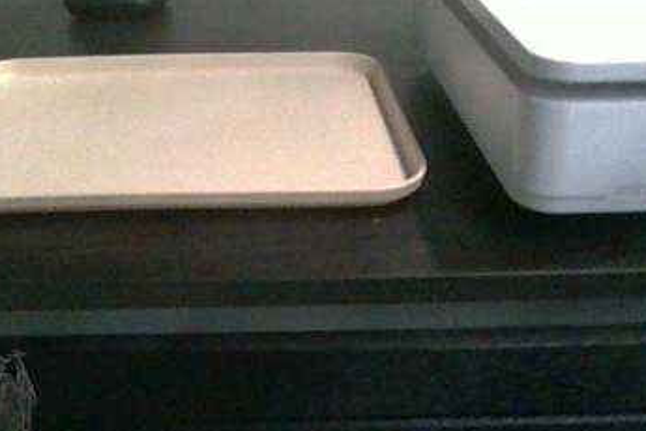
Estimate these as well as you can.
The tray at (143, 132) is located 40.1cm from the end effector's fingertips.
